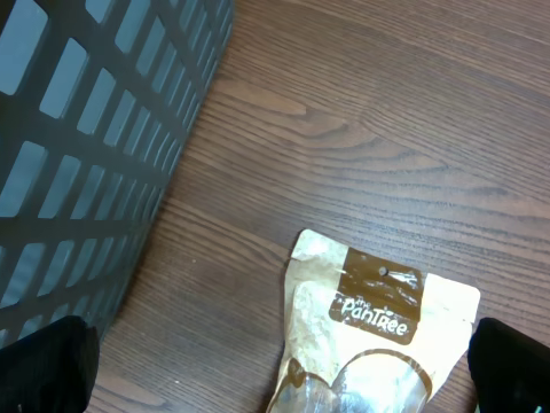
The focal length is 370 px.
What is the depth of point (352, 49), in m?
0.336
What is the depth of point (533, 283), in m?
0.314
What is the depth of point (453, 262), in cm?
31.8
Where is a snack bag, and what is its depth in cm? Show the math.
Position in the image: (379, 319)
Edges: (284, 320), (456, 360)
Apparent size = √((456 - 284)² + (360 - 320)²) = 177 px
Real size ≈ 14.4 cm
Depth = focal length · real size / apparent size = 370 · 14.4 / 177 = 30.1 cm
